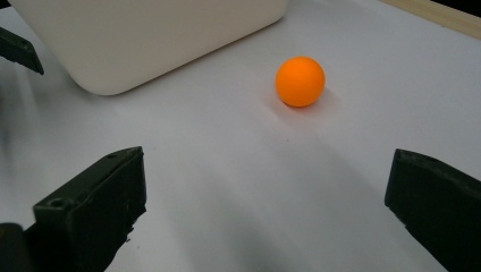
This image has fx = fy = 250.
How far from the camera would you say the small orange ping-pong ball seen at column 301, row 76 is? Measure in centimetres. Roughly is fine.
19
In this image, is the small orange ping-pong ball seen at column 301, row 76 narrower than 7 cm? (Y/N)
Y.
